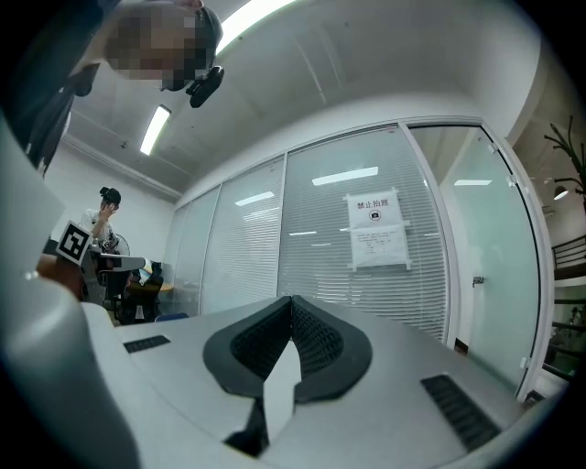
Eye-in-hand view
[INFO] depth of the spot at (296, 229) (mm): 1005
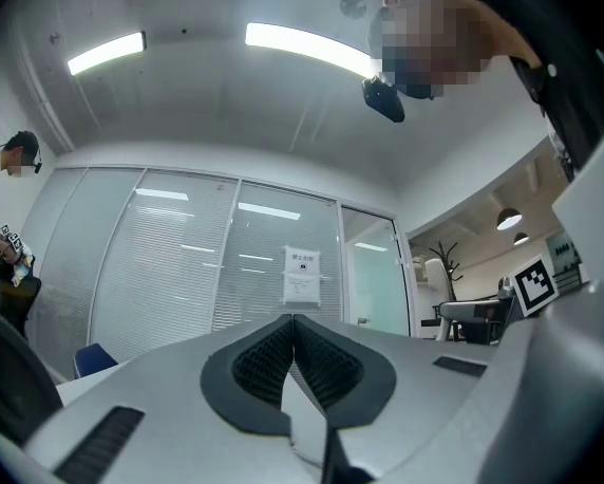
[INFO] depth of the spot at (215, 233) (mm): 1215
